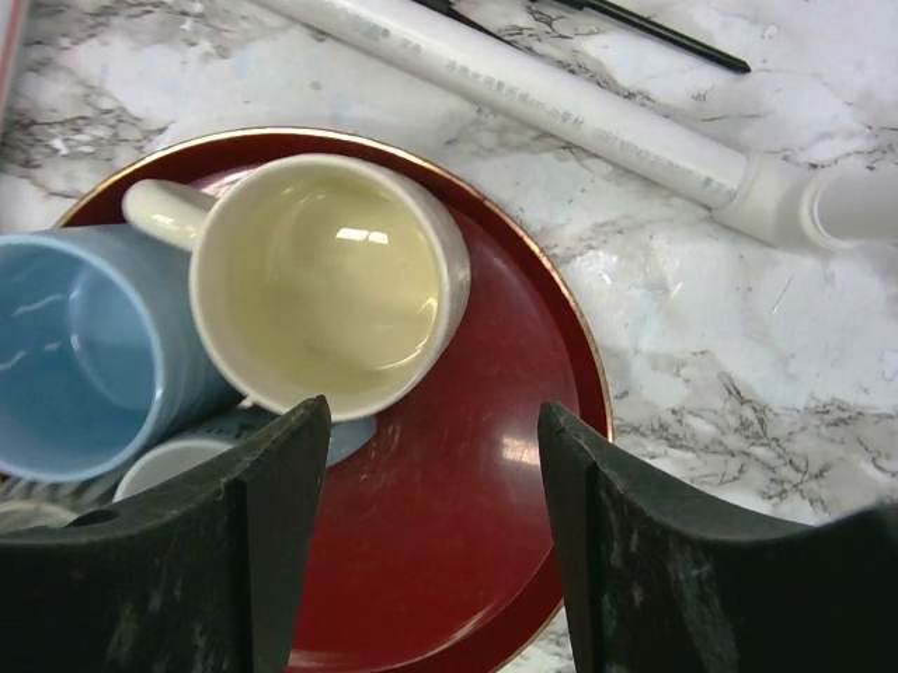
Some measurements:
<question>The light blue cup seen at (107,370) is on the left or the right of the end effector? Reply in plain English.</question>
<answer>From what I can see, left.</answer>
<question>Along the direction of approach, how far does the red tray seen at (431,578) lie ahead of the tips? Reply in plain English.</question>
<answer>The red tray seen at (431,578): 12 mm.</answer>
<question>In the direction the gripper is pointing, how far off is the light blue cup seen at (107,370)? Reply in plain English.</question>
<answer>85 mm or so.</answer>
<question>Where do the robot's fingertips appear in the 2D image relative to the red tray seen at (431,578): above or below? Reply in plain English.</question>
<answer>In the 2D image, the robot's fingertips are above the red tray seen at (431,578).</answer>
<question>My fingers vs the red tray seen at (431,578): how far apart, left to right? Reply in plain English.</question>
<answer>I'd say 6 mm left.</answer>
